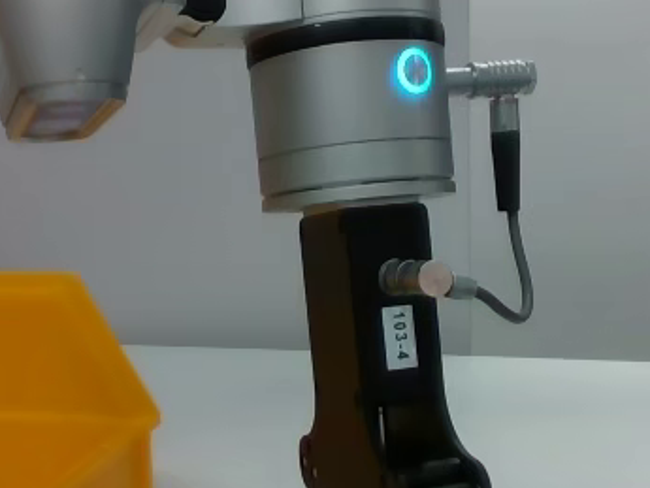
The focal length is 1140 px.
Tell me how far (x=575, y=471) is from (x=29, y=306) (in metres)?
0.275

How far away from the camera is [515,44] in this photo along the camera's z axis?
2299 millimetres

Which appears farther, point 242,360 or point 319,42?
point 242,360

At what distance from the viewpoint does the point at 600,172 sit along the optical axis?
7.537 feet

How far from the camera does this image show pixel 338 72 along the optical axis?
296 mm

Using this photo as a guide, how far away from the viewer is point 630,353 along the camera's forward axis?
2.351 m

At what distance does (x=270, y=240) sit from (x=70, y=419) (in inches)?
15.39

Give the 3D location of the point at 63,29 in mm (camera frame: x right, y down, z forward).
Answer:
(-63, -51, 274)

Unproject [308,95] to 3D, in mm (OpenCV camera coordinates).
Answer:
(-4, -38, 299)

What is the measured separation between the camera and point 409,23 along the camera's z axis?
30.0 centimetres

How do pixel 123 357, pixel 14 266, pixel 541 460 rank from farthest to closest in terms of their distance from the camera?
pixel 14 266 → pixel 541 460 → pixel 123 357

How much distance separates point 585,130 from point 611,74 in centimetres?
11.5

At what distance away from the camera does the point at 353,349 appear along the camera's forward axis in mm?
301

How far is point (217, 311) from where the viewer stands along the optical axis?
0.863m

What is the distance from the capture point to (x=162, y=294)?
34.17 inches

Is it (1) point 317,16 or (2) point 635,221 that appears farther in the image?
(2) point 635,221

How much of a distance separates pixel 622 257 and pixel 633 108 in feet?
0.949

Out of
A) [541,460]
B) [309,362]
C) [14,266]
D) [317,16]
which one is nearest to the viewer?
[317,16]

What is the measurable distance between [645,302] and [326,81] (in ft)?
6.981

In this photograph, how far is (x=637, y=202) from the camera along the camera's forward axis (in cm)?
229.2

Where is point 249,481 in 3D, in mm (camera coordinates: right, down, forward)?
(-37, 117, 560)

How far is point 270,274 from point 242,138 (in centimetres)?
10.2

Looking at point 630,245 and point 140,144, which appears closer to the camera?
point 140,144
